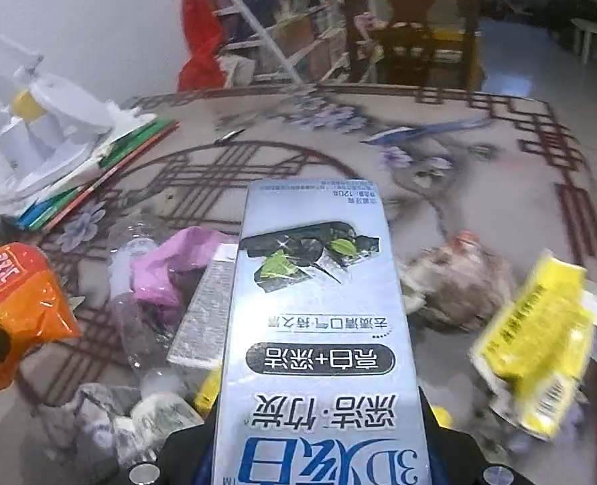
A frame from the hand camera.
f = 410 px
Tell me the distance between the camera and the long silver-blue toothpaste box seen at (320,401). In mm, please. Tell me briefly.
The depth is 88 mm.
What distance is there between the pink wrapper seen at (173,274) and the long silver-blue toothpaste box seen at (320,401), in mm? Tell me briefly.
196 mm
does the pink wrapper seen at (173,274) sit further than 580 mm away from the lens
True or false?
false
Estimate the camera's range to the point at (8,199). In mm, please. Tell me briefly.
Close to 514 mm.
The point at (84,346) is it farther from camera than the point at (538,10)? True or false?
false
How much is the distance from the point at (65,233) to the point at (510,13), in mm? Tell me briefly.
Best guess: 5349 mm.
